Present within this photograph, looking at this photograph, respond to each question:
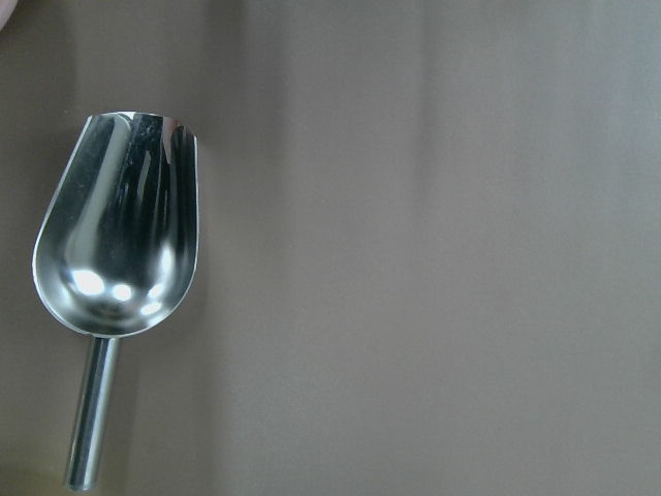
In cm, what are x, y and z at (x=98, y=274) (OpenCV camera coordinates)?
(-14.0, 1.7, 28.7)

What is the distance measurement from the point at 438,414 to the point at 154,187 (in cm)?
25.3

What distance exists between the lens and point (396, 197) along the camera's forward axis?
336mm

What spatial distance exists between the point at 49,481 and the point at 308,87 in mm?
331

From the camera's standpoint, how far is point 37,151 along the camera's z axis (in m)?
0.320

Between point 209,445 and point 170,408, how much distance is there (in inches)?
1.51

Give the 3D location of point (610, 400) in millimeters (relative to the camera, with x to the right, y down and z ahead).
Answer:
(209, 115, 357)

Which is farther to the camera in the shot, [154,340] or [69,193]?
[154,340]

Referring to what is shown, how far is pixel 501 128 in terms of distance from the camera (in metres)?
0.336

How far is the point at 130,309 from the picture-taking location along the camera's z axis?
28.8cm

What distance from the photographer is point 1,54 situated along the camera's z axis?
1.029 feet

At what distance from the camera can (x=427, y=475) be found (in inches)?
13.91

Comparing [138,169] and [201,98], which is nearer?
[138,169]

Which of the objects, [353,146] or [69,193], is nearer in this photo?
[69,193]

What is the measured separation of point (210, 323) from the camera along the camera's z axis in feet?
1.101

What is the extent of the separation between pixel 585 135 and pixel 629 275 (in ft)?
0.352

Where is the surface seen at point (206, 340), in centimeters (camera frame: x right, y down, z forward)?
(-8.9, 6.6, 33.6)

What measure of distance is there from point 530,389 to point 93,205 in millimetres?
326

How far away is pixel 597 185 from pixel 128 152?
322 millimetres

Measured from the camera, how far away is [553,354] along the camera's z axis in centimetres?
35.1

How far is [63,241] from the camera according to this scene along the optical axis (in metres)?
0.288
